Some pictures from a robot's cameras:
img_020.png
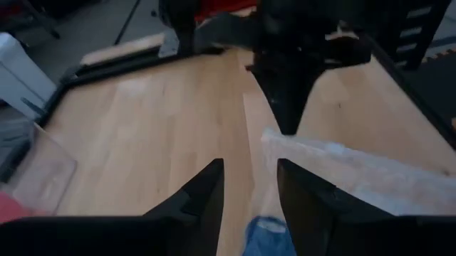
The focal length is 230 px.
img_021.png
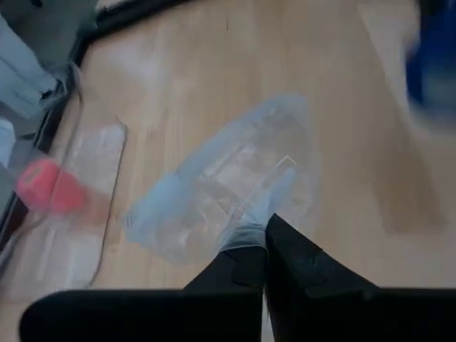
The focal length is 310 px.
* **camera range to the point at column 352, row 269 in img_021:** 235 millimetres.
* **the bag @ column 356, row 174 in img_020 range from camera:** 286 millimetres.
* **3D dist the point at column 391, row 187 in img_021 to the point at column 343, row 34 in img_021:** 208 millimetres.
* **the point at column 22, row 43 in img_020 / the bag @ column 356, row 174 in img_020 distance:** 4872 millimetres.
